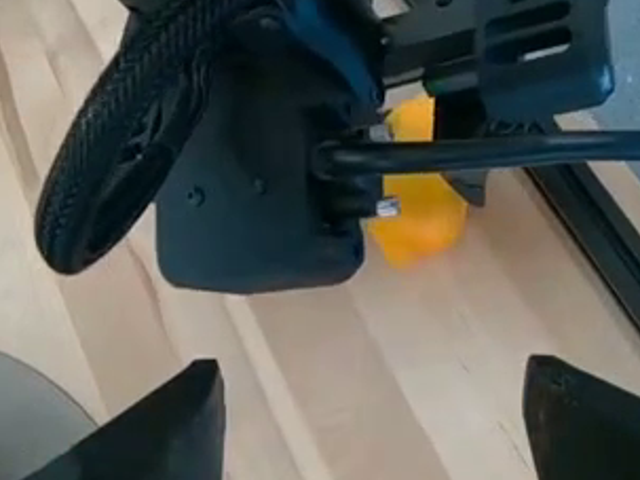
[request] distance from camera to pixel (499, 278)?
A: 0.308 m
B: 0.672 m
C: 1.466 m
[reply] A
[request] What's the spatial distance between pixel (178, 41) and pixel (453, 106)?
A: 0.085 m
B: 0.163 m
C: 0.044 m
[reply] A
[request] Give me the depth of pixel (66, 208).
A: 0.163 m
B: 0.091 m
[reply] A
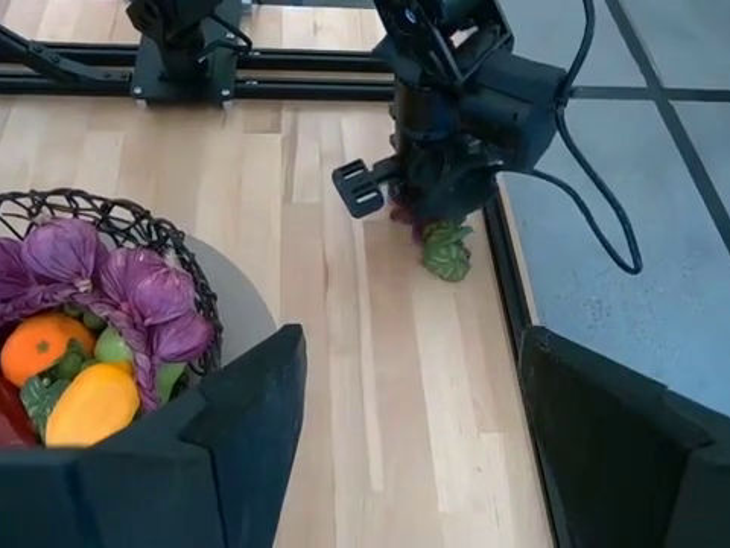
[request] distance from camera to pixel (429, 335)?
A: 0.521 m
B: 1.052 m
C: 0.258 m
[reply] A
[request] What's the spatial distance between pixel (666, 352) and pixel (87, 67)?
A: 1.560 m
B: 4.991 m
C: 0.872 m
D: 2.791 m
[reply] A
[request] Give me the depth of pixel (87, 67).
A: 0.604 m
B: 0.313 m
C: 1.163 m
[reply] A
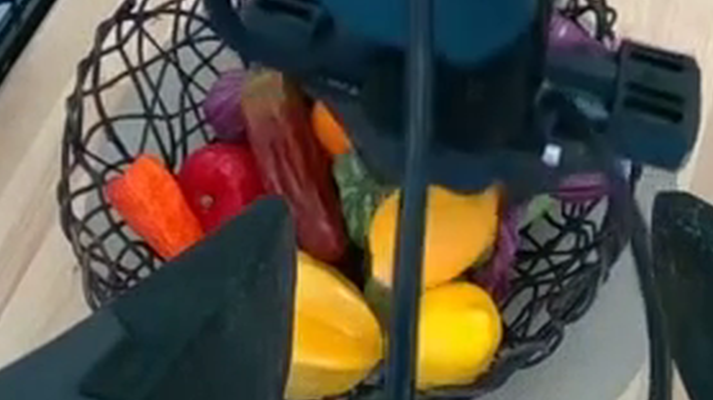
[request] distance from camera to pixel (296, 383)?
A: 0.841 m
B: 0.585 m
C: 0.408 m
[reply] C
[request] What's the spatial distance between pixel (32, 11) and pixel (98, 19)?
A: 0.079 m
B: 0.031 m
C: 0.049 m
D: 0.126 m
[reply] C
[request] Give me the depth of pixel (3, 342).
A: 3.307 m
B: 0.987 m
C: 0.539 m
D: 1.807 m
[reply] C
